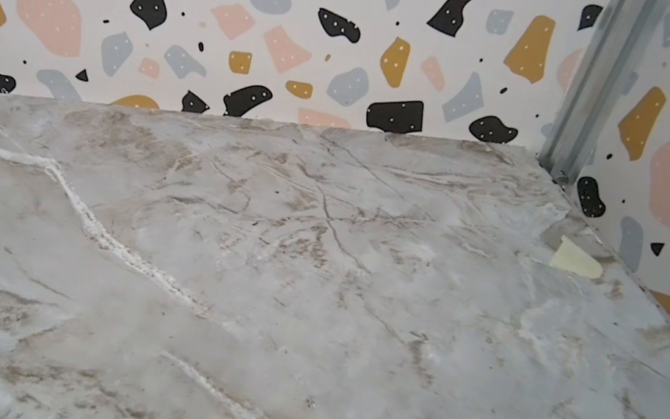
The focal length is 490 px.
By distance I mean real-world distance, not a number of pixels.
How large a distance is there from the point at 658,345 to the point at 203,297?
0.849ft

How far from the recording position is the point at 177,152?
0.390 metres

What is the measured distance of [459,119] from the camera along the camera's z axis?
20.77 inches

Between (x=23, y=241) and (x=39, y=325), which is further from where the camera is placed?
(x=23, y=241)

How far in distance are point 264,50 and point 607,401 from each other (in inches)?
14.46

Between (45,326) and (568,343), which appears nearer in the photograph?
(45,326)

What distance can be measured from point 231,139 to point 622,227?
346mm

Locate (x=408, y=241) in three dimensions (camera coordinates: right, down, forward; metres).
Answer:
(0.046, 0.022, 0.348)

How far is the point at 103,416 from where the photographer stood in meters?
0.193

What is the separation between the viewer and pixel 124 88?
0.469 metres

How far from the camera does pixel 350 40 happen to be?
477 millimetres

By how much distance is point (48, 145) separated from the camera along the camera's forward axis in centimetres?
36.3

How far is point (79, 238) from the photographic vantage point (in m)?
0.283

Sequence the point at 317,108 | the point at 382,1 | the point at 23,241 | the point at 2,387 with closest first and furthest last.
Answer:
the point at 2,387, the point at 23,241, the point at 382,1, the point at 317,108

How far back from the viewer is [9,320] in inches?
8.74

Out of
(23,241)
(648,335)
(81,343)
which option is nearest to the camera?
(81,343)

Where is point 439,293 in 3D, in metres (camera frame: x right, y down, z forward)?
(0.060, 0.049, 0.309)

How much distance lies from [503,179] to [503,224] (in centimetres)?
7.0

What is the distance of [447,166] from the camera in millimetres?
452

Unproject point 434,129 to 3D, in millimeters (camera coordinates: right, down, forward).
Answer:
(93, -71, 529)

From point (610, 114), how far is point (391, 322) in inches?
13.52

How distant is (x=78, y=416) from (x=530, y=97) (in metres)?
0.477

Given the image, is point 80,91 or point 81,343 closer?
point 81,343
